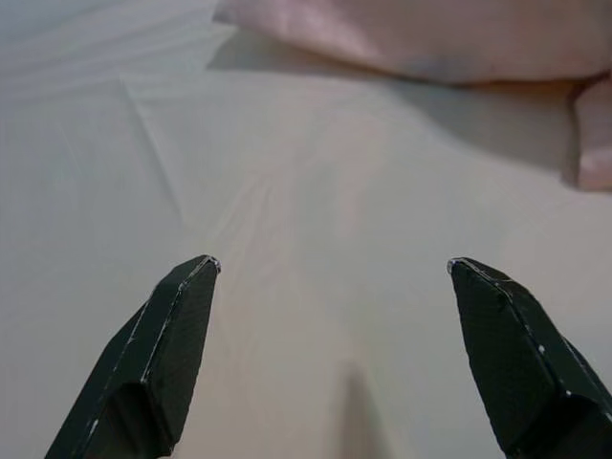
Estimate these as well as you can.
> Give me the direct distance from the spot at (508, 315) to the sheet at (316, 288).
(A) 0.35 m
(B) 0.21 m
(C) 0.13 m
C
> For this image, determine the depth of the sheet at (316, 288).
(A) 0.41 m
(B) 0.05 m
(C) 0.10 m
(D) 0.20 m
D
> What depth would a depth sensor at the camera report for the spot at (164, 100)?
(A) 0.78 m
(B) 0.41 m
B
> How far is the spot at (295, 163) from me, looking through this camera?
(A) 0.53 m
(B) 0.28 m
B
